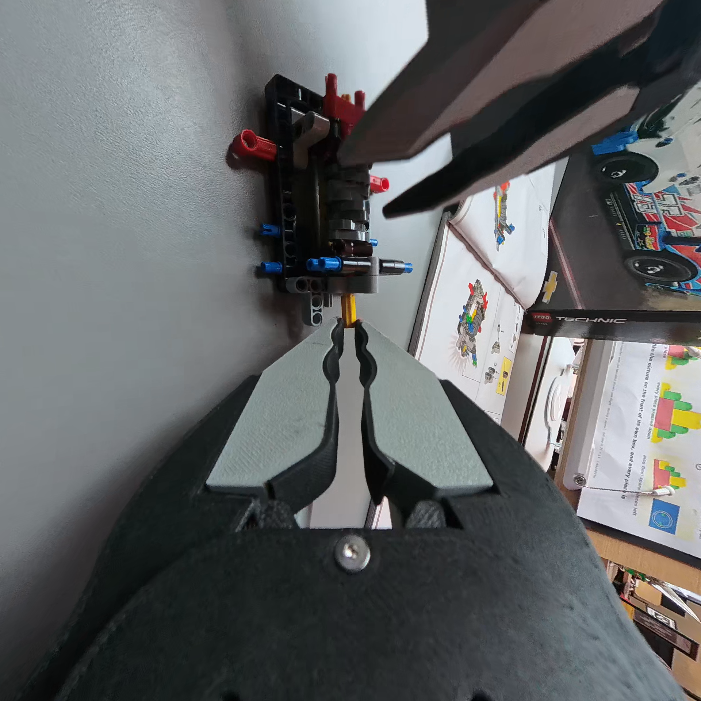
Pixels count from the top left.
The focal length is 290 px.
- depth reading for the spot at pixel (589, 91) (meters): 0.104
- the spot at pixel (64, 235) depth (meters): 0.093
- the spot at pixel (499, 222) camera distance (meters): 0.275
